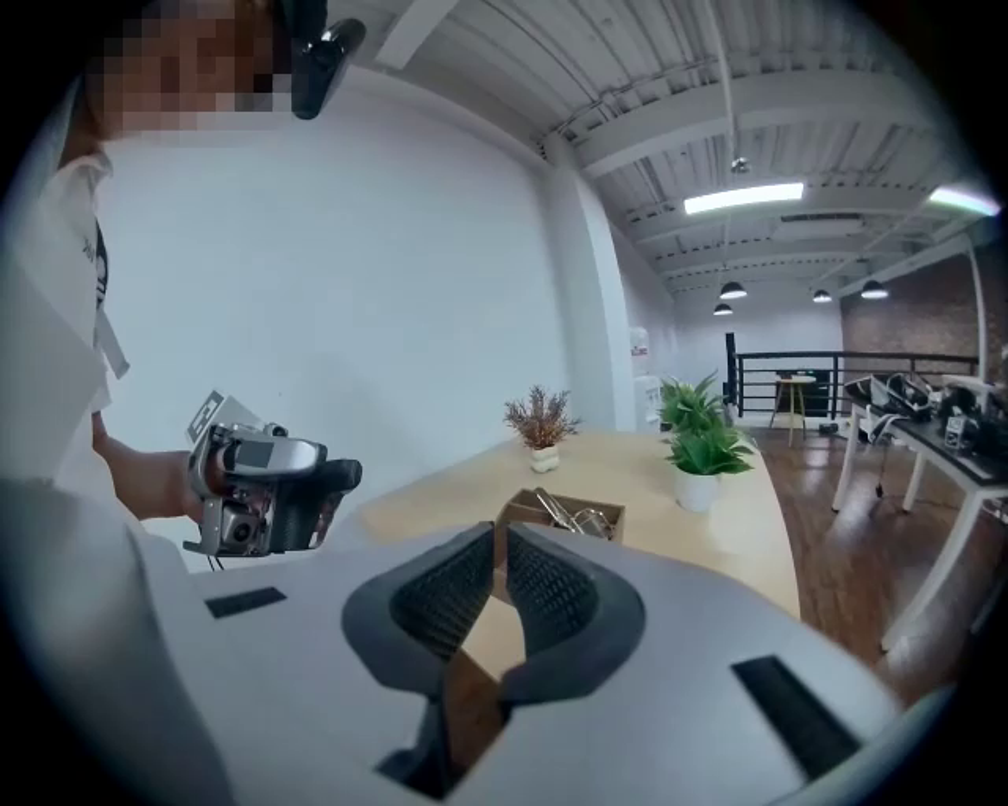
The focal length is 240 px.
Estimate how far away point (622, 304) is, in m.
1.648
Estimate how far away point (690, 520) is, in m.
0.385
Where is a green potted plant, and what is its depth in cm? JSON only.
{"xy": [701, 454], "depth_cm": 36.9}
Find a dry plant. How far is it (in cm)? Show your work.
Position in the image: (544, 424)
Edges: (515, 431), (568, 402)
Span in pixels = sqrt((568 - 515)^2 + (431 - 402)^2) = 60 px
True span: about 18.6 cm
Depth = focal length * true span / span in pixels = 240 * 18.6 / 60 = 74.4 cm
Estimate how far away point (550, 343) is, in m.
1.395
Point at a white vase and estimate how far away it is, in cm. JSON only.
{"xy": [695, 491], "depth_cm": 38.3}
